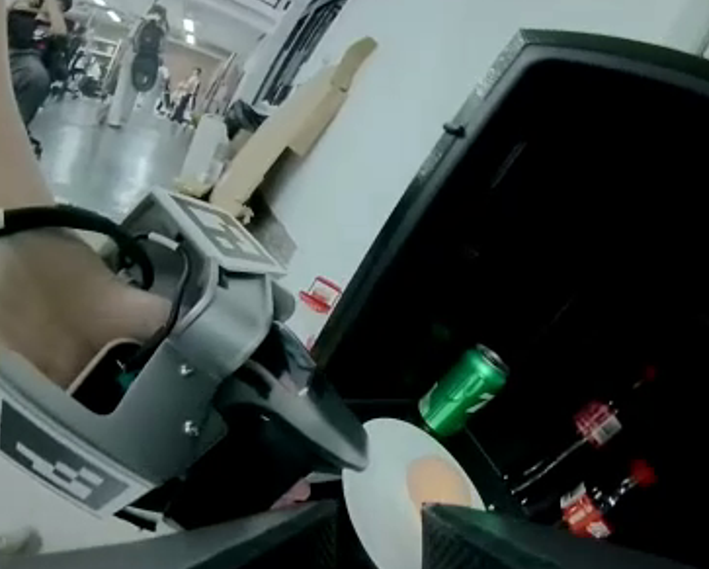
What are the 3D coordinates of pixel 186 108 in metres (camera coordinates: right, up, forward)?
(-3.170, 3.452, 5.124)

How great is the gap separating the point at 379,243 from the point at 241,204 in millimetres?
1617

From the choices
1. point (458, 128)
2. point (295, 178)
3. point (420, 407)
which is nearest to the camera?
point (458, 128)

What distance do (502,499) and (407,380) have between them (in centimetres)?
19.5

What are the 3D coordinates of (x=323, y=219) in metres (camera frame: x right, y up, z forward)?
(-0.140, 0.291, 1.353)

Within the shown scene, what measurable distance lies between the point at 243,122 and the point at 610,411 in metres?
2.96

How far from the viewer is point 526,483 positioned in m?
0.27

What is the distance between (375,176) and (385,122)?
0.862ft

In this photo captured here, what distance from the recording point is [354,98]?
1.44 m

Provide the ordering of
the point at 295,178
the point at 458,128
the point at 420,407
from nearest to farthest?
the point at 458,128, the point at 420,407, the point at 295,178

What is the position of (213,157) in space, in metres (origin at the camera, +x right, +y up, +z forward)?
(-1.046, 0.978, 2.134)

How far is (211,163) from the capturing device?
212.2cm

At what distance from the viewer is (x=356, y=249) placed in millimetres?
1123

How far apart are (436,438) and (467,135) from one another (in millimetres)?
322

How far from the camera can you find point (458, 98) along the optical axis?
35.74 inches

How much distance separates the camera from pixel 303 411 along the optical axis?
0.14m

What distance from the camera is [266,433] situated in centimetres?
14.2

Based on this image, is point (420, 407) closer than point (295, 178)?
Yes

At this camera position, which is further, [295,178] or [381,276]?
[295,178]

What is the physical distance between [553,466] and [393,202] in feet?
3.03

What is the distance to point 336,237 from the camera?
4.068ft

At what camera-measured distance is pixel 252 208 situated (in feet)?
6.82
